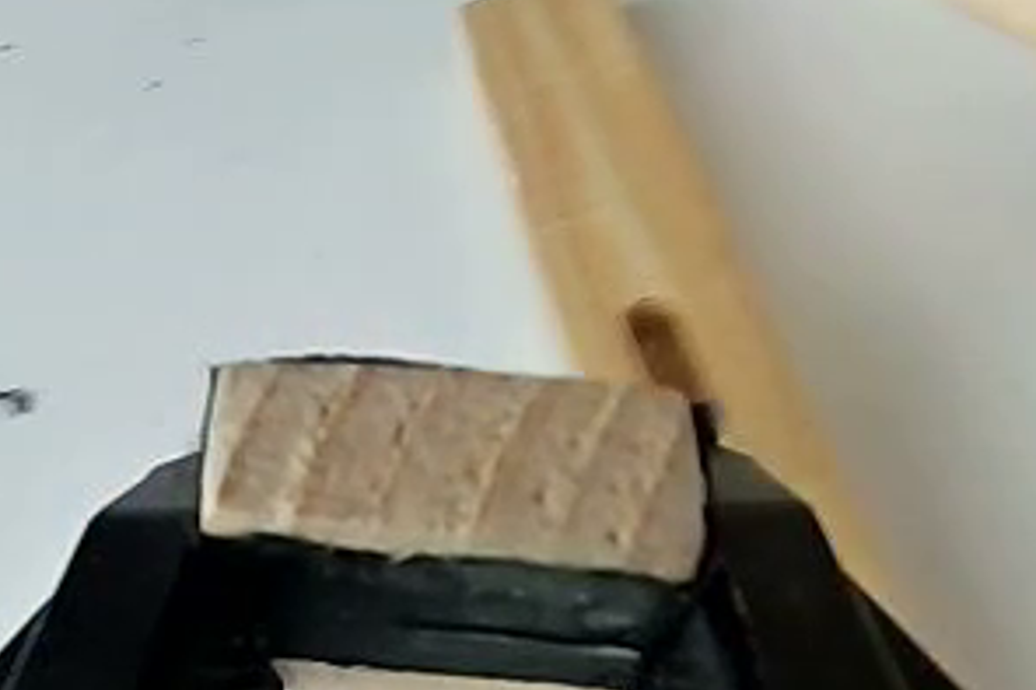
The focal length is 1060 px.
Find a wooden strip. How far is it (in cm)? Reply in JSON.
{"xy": [617, 208], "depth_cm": 18.5}
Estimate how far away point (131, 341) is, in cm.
21.2
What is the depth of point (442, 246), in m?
0.210
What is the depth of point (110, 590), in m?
0.066
